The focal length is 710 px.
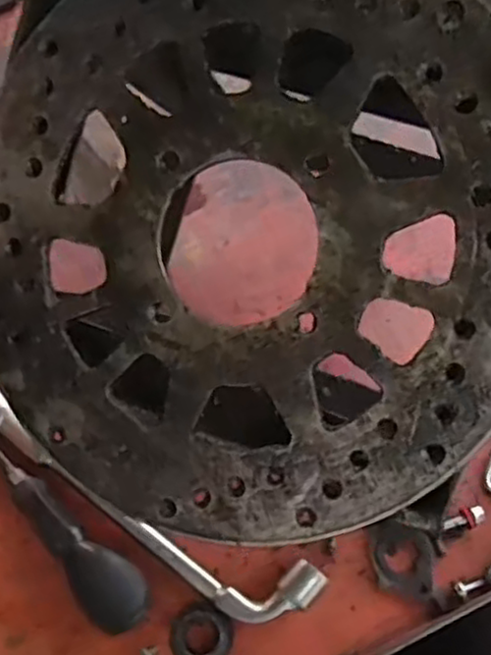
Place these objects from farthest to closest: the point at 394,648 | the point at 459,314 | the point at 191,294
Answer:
1. the point at 191,294
2. the point at 394,648
3. the point at 459,314

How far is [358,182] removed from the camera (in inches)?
9.68

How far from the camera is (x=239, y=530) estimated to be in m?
0.255

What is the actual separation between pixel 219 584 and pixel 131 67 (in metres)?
0.265

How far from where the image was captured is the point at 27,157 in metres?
0.277

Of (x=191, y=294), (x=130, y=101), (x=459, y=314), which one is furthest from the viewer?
(x=191, y=294)

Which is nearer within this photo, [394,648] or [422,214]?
[422,214]

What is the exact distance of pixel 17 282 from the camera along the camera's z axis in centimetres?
27.7

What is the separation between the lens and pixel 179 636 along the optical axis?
374 mm

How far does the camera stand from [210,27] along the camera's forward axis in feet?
0.854

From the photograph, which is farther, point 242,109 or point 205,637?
point 205,637

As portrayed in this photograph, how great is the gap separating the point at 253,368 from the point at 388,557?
0.665 feet

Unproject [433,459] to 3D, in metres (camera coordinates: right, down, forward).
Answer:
(0.064, 0.045, 0.238)

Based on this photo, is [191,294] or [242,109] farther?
[191,294]

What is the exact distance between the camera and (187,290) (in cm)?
48.2

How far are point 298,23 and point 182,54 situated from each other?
0.042 meters

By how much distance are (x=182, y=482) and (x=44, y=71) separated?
6.33 inches

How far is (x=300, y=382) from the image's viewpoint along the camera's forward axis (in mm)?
249

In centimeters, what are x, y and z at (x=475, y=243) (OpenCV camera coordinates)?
(7.6, -2.7, 23.6)

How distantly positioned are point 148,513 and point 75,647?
0.574 feet

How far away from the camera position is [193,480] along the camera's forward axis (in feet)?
0.850

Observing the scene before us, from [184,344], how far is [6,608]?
239mm

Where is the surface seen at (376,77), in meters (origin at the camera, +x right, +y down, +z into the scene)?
(0.044, -0.082, 0.245)
